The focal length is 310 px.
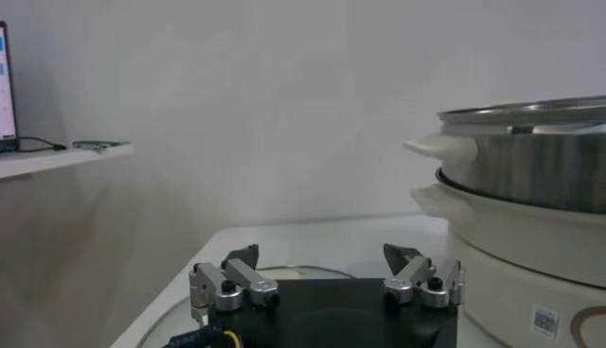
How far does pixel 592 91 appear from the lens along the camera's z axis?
0.589 meters

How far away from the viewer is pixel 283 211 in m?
0.689

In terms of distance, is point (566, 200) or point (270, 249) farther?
point (270, 249)

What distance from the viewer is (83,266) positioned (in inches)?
29.62

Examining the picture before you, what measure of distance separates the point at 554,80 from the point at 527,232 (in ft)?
1.700

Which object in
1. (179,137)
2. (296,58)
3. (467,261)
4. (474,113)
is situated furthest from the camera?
(179,137)

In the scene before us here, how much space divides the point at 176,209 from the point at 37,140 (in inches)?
12.61

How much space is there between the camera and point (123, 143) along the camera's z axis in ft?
1.823

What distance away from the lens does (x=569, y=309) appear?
0.226 meters

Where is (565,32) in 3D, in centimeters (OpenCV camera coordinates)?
(48.2, -26.8, 57.2)

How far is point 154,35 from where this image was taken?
0.626 meters

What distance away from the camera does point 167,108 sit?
657mm

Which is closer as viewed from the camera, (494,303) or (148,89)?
(494,303)

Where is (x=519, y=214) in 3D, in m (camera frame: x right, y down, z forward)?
(0.168, 0.029, 0.242)

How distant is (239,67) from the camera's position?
0.629m

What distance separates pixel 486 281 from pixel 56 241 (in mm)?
897

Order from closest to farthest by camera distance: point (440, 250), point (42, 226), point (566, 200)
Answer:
point (566, 200)
point (440, 250)
point (42, 226)

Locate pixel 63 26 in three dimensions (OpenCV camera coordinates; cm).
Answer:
(-49.9, -30.9, 63.5)

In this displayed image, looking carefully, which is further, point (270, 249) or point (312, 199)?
point (312, 199)

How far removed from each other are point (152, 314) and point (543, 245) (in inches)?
16.98

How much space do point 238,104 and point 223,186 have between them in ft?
0.594

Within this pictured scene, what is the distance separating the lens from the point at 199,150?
0.672 metres

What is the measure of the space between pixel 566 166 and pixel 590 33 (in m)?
0.560
